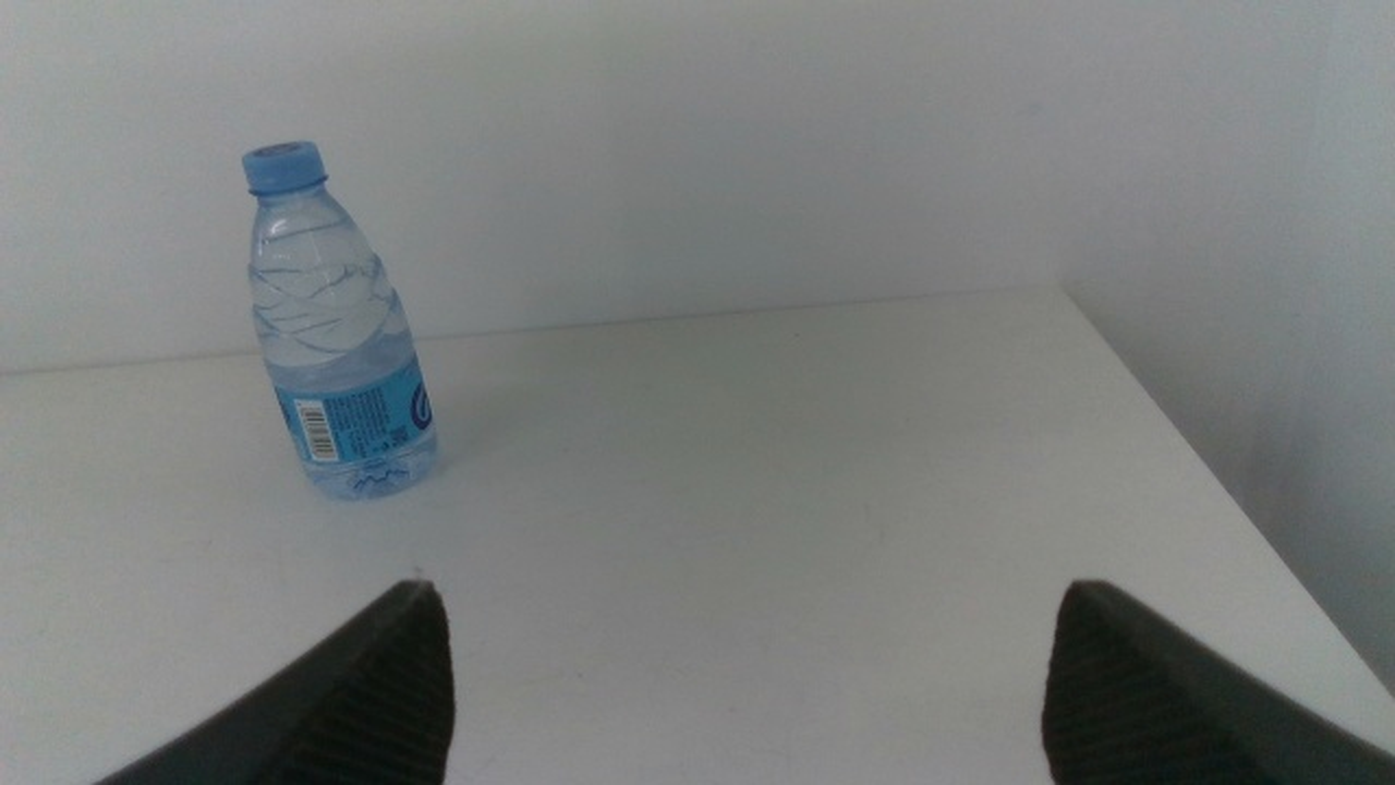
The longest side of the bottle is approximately 17 cm.
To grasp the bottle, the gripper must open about 6 cm.
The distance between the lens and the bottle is 44 cm.
